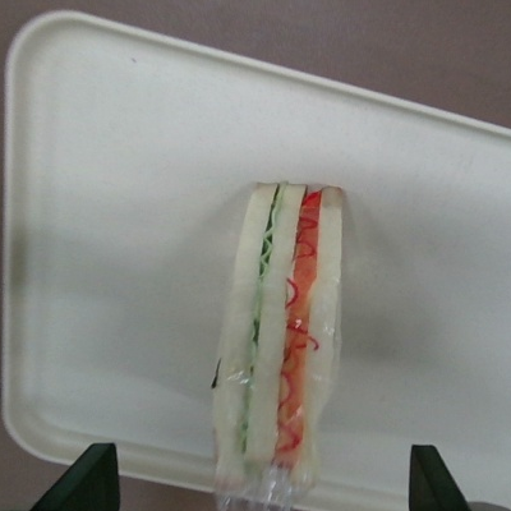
Q: in the tool frame, how should the end effector translate to align with the sandwich? [metres] Answer in a sentence.
Answer:
Relative to where the gripper currently aims, the sandwich lies 0.000 m to the right and 0.019 m up.
What is the forward (approach-axis) distance from the jaw tips to the sandwich? [metres] Answer in a sentence.
Answer:
The approach depth from the fingertips to the sandwich is about 0.053 m.
